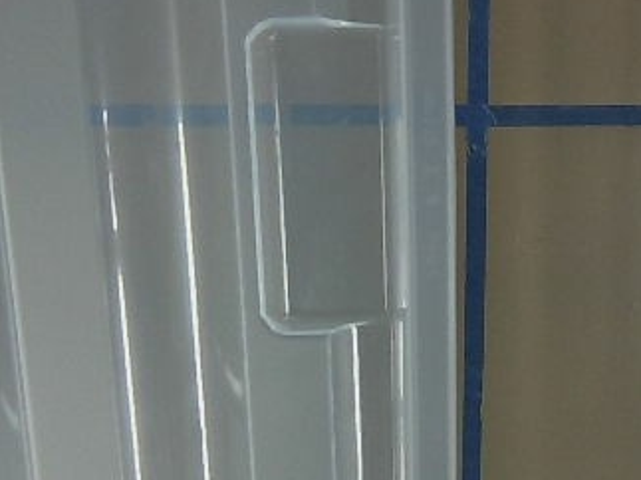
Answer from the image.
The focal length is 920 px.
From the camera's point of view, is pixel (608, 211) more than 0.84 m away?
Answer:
no
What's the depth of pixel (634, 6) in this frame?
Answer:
0.428 m
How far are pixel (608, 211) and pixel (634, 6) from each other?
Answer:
0.099 m
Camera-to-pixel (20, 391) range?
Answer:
0.470 m
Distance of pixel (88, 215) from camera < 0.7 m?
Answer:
yes
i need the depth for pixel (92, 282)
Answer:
0.459 m
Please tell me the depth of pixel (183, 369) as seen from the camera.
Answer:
0.467 m
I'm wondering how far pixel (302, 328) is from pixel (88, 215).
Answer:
0.114 m
